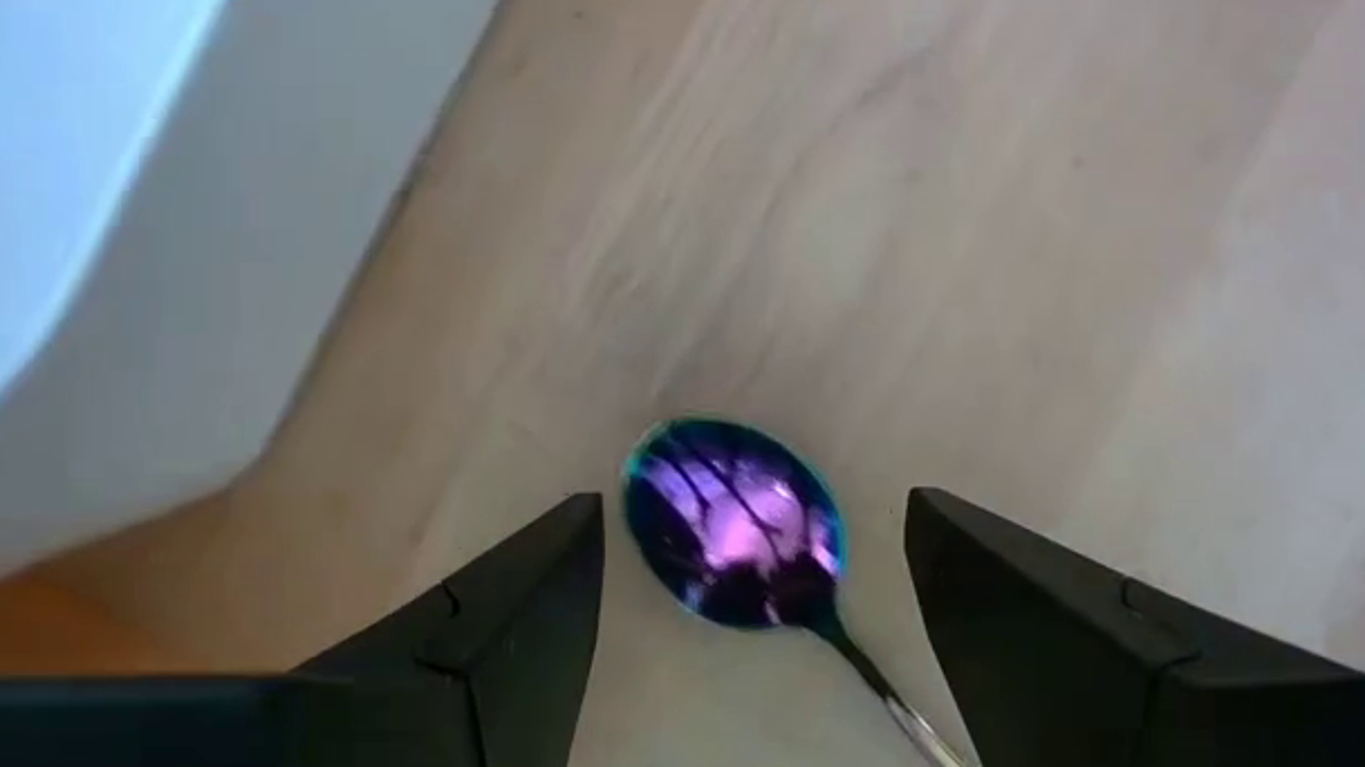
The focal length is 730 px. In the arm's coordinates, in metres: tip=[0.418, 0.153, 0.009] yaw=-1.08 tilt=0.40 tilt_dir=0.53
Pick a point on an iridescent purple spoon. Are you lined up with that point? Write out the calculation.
Iridescent purple spoon: at (736, 525)
Going straight down, the gripper lands at: (748, 511)
Offset right in the image: about -0.002 m
Offset up in the image: about -0.002 m
Image right, in the arm's axes = (cos(yaw), sin(yaw)) = (cos(-1.08), sin(-1.08)) = (0.471, -0.882)
Image up, in the arm's axes = (-sin(yaw), cos(yaw)) = (0.882, 0.471)
Move = offset right * image right + offset up * image up = -0.002 * (0.471, -0.882) + (-0.002) * (0.882, 0.471) = (-0.003, 0.001) m
Target = tip + move = (0.418, 0.153) + (-0.003, 0.001) = (0.415, 0.154) m
Length of the move = sqrt((-0.003)^2 + 0.001^2) = 0.003 m
Lined up (within 0.02 m)? 0.003 < 0.02, so yes
